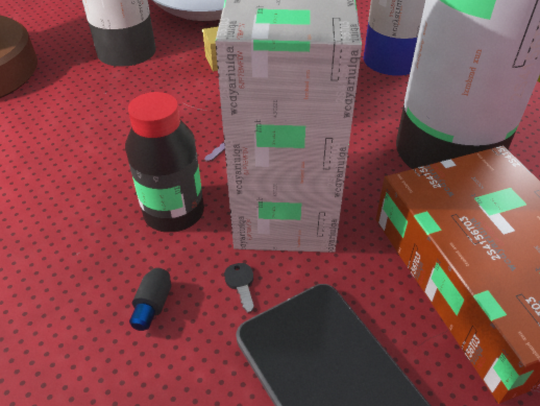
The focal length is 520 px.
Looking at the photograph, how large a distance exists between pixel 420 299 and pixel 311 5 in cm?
19.1

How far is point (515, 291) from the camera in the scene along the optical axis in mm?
284

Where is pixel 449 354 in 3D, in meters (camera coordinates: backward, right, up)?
(-0.307, 0.106, -0.089)

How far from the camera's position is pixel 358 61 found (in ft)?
0.835

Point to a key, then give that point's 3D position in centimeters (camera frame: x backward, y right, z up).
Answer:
(241, 283), at (-34.0, -1.9, -5.2)

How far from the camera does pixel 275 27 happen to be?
0.259 m

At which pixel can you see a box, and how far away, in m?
[505, 268], 0.295 m

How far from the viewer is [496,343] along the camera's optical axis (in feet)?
0.896

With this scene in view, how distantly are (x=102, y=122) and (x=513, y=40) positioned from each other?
33.2 cm

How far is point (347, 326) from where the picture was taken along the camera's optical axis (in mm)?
312

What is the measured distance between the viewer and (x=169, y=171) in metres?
0.335

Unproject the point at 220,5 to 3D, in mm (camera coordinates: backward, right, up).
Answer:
(-614, -58, 230)

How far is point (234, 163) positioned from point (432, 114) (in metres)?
0.160

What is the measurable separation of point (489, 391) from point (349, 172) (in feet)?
0.627

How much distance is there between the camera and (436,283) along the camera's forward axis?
12.55 inches

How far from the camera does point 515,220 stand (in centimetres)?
32.1
